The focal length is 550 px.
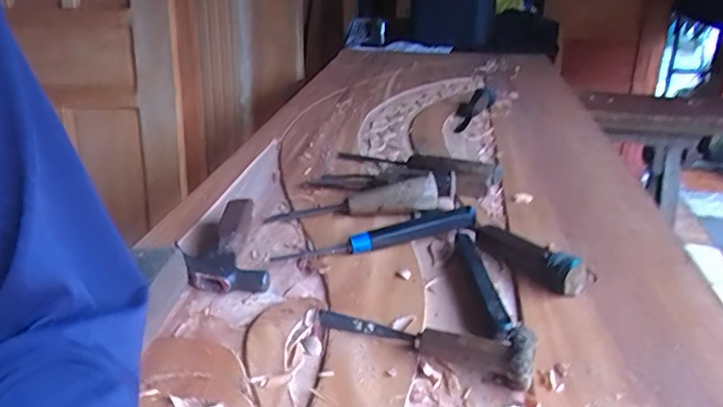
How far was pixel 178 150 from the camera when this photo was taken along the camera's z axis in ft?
4.995

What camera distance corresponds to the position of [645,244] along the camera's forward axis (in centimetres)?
59.8

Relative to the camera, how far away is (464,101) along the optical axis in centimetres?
110.0

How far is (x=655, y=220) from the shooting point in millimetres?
637

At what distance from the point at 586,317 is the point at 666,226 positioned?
0.666ft

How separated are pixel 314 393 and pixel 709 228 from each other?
2677 mm

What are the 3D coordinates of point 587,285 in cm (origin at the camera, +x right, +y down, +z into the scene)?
(21.4, 7.8, 52.3)

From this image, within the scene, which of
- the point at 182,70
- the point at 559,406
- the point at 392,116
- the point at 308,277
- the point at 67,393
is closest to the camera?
the point at 67,393

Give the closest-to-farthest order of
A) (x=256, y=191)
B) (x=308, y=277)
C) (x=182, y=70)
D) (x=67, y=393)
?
(x=67, y=393) → (x=308, y=277) → (x=256, y=191) → (x=182, y=70)

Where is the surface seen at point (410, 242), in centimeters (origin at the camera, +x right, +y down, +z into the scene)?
(5.4, 4.3, 60.3)

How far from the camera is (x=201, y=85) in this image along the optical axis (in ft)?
5.197

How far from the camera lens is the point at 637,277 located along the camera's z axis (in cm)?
54.6

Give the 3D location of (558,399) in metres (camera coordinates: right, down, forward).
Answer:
(0.143, 0.142, 0.399)

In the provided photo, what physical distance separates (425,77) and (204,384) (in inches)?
39.37

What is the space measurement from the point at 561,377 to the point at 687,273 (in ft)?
0.723

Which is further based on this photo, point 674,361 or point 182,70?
point 182,70

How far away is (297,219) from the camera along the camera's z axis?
65.3 cm

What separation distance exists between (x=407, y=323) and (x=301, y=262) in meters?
0.138

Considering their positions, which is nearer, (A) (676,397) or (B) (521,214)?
(A) (676,397)

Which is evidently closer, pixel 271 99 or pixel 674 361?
pixel 674 361

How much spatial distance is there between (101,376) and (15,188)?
10.4 cm

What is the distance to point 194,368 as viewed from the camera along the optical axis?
42.6 cm

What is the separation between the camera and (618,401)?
39.5 centimetres
